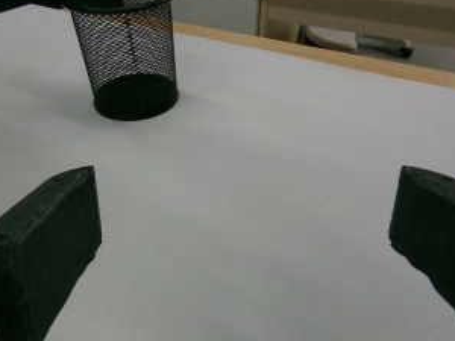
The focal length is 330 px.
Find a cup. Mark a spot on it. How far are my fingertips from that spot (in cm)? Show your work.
Where the fingertips would meet: at (240, 178), depth ~ 11.2 cm
Cup: at (128, 46), depth ~ 25.7 cm
Forward = object depth - fingertip depth = 25.7 - 11.2 = 14.5 cm
Right of the fingertips ~ -7.6 cm
Down from the fingertips ~ -9.4 cm
Total distance = sqrt(forward**2 + right**2 + down**2) = sqrt(14.5**2 + (-7.6)**2 + (-9.4)**2) = 18.9 cm
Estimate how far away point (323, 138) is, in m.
0.274
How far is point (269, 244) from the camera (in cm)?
19.5
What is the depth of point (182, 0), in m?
1.584
